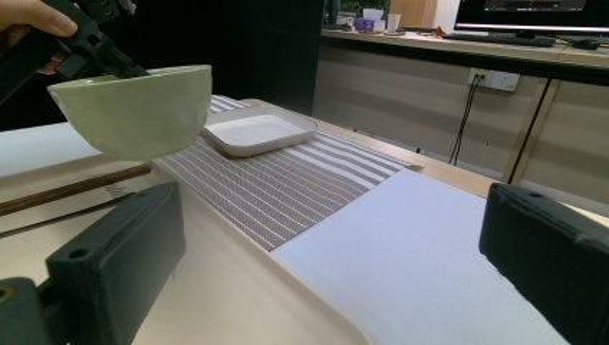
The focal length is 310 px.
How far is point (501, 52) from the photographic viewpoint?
3.290ft

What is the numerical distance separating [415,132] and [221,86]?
0.929 meters

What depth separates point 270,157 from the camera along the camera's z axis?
0.411 metres

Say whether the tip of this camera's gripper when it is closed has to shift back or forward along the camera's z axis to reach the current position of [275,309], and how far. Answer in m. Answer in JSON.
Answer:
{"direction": "forward", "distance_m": 0.089}

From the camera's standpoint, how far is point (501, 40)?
4.294 ft

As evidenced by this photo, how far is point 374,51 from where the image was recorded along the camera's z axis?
1.302 m

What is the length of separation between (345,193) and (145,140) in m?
0.199

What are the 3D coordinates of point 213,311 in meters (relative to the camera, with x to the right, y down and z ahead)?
(-0.058, 0.089, 0.199)

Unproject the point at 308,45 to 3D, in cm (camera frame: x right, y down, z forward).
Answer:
(1.7, -52.3, 128.7)

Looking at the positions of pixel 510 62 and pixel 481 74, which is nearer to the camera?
pixel 510 62

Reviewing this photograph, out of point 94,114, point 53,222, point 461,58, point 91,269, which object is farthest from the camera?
point 461,58

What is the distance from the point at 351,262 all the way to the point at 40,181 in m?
0.330

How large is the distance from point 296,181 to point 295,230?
0.291ft

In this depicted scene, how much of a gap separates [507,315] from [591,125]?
1.277 metres

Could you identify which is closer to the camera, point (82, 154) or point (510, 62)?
point (82, 154)

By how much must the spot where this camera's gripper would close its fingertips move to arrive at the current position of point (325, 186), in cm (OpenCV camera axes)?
(1.5, 0.9, 23.8)

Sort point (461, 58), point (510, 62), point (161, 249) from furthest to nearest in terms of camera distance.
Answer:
point (461, 58)
point (510, 62)
point (161, 249)

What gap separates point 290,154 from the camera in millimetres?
419

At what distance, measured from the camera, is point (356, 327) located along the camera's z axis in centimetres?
18.0

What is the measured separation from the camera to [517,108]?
3.940ft

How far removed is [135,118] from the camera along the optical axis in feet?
0.817

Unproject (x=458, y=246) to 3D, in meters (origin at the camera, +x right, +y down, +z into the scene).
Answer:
(0.133, 0.064, 0.266)

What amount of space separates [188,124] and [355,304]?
0.661 feet

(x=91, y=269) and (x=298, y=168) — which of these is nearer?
(x=91, y=269)

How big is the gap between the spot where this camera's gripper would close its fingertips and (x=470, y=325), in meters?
0.160

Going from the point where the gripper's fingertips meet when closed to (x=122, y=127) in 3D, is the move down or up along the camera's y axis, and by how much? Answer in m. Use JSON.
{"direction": "up", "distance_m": 0.043}

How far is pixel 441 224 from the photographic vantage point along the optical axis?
11.53 inches
